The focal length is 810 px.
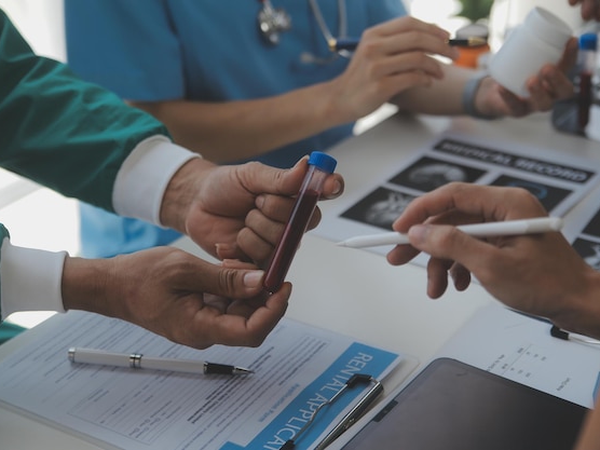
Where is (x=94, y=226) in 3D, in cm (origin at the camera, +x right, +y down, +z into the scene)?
(-36, 0, 139)

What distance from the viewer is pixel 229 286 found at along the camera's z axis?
30.8 inches

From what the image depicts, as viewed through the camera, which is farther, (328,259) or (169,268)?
(328,259)

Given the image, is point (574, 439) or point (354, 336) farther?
point (354, 336)

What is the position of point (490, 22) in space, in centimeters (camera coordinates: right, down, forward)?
(46, -49, 195)

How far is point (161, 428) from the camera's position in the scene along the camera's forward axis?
2.42 ft

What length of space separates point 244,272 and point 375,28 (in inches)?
21.6

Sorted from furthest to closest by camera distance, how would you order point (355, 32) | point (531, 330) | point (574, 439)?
point (355, 32) → point (531, 330) → point (574, 439)

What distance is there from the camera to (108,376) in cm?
81

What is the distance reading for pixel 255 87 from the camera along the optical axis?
4.39ft

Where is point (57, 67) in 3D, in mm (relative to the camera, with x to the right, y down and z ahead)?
(-318, -207, 1055)

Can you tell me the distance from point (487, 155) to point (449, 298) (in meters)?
0.39

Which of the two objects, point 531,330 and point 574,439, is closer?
point 574,439

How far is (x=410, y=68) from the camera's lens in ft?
3.87

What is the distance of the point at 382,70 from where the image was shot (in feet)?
3.86

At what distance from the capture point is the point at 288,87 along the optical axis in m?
1.39

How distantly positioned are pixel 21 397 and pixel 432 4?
2.09 metres

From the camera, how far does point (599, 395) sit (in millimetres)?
479

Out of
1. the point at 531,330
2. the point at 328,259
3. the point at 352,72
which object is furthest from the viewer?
the point at 352,72

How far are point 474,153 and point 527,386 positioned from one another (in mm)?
564

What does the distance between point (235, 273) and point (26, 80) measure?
1.44ft

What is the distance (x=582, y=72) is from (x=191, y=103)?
2.14ft

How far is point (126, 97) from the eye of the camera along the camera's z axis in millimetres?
1231
